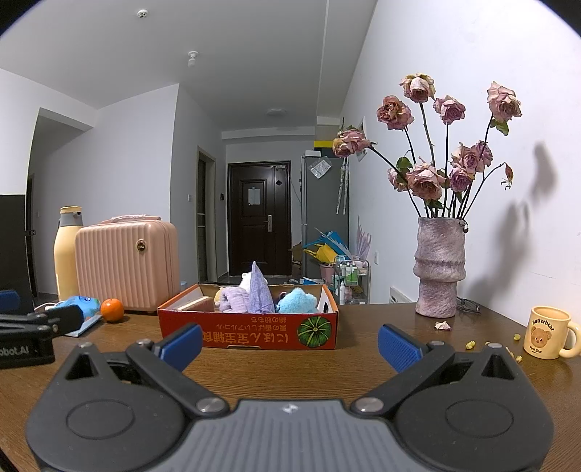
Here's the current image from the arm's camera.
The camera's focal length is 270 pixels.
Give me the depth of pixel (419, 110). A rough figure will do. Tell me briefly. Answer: Somewhere near 98cm.
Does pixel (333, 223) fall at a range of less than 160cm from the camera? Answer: no
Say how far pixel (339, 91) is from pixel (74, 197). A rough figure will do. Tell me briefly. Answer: Close to 362cm.
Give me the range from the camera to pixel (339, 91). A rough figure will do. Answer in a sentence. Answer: It's roughly 268cm from the lens.
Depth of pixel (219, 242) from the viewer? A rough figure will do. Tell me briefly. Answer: Depth: 444cm.
